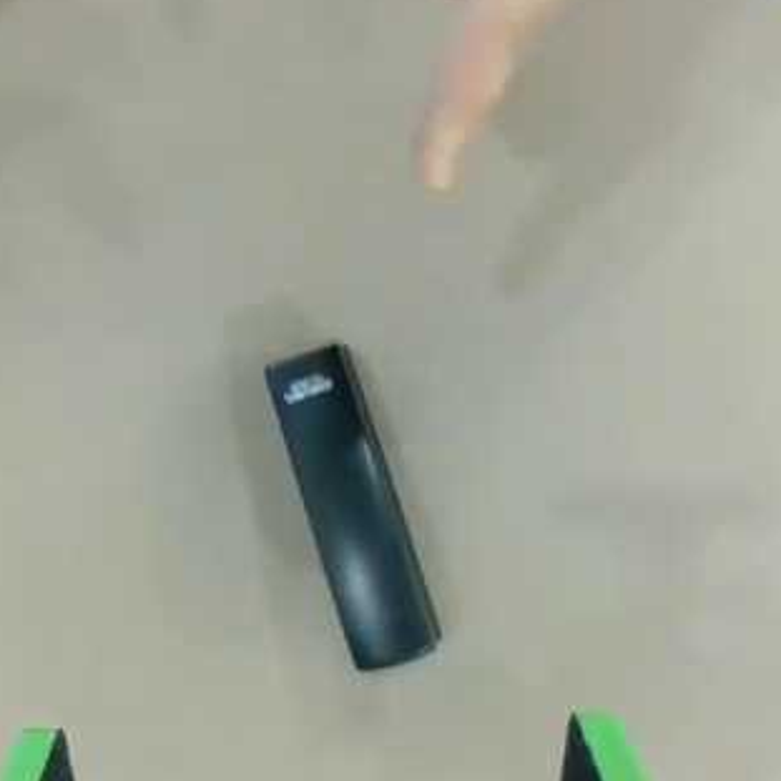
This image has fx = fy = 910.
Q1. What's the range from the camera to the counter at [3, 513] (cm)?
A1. 36 cm

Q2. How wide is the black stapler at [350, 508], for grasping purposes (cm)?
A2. 3 cm

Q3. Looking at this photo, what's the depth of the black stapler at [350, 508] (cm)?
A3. 30 cm

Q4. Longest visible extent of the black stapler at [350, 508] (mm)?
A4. 108 mm

